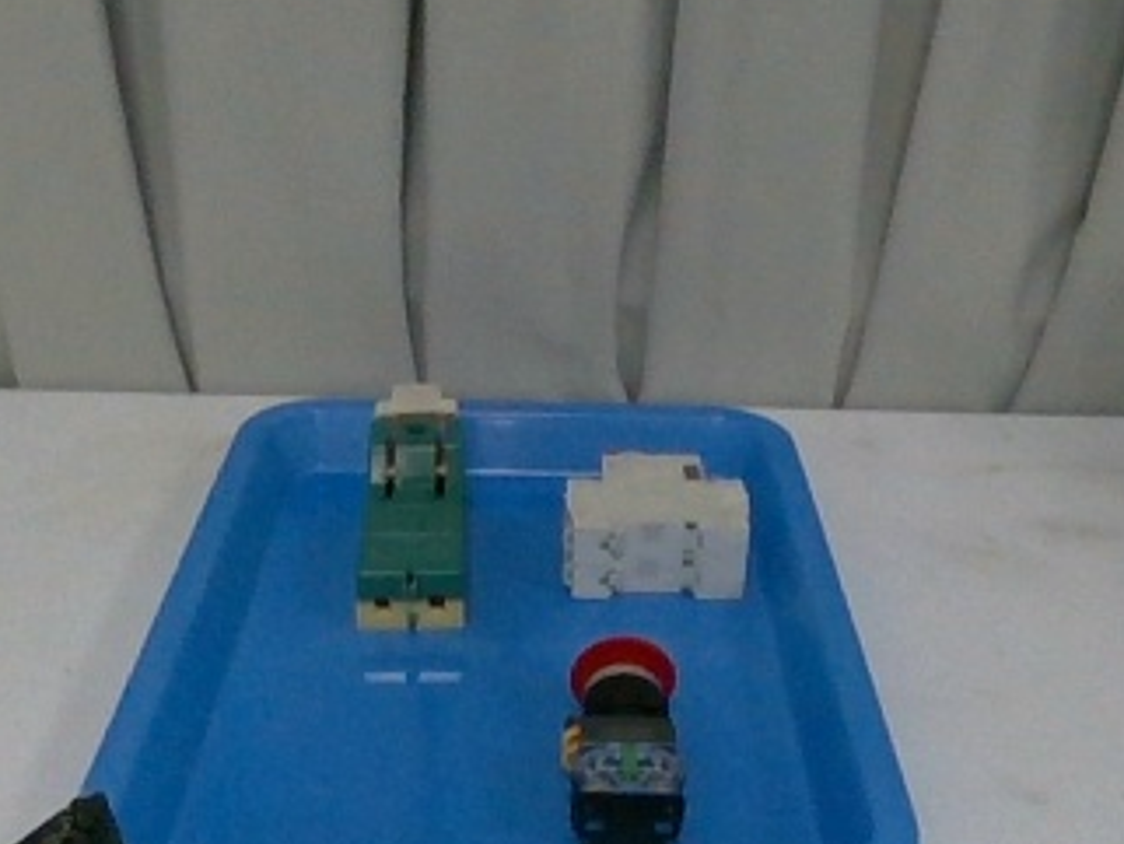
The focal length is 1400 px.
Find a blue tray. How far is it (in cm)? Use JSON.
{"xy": [306, 758], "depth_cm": 50.7}
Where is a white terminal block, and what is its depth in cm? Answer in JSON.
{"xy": [656, 523], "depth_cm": 58.1}
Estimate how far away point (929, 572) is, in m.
0.63
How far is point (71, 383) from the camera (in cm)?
74.5
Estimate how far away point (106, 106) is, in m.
0.65
